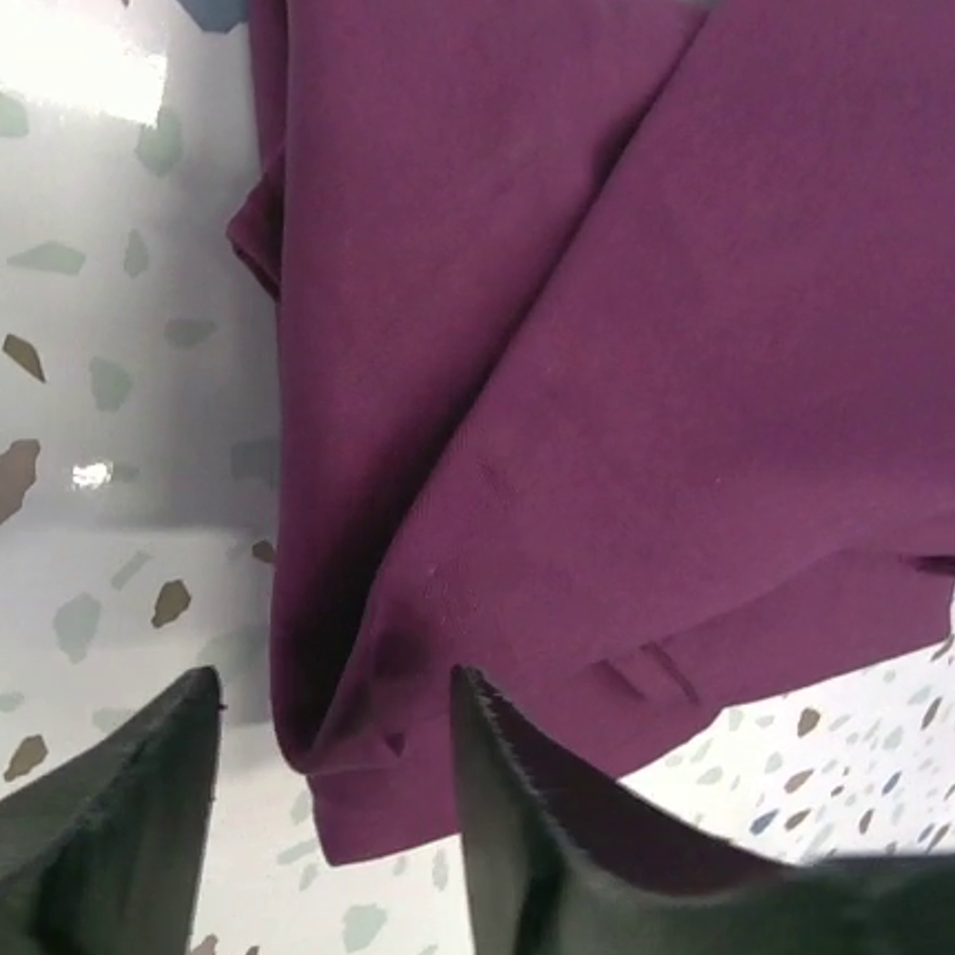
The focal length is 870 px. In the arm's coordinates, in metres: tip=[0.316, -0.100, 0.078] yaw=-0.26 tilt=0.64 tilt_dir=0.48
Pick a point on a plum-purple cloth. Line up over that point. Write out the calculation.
Plum-purple cloth: pixel (676, 311)
Where the gripper would land: (208, 536)
Gap right in the image ≈ 0.105 m
Gap up in the image ≈ 0.049 m
Image right, in the arm's axes = (cos(yaw), sin(yaw)) = (cos(-0.26), sin(-0.26)) = (0.966, -0.257)
Image up, in the arm's axes = (-sin(yaw), cos(yaw)) = (0.257, 0.966)
Move = gap right × image right + gap up × image up = 0.105 × (0.966, -0.257) + 0.049 × (0.257, 0.966) = (0.114, 0.020) m
Goal = tip + move = (0.316, -0.100) + (0.114, 0.020) = (0.430, -0.080) m
Length of the move = √(0.114² + 0.020²) = 0.116 m
Lined up to begin with (within 0.02 m)? 0.116 ≥ 0.02, so no
